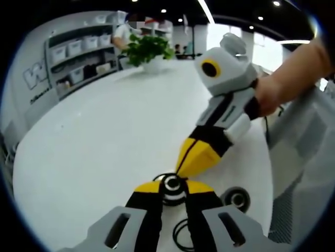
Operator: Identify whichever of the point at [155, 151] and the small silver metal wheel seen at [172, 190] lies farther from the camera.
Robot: The point at [155, 151].
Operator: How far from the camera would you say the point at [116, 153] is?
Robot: 18.4 cm.
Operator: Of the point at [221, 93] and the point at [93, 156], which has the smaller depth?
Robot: The point at [221, 93].
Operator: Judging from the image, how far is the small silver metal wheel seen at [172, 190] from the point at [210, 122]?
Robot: 9.3 cm.
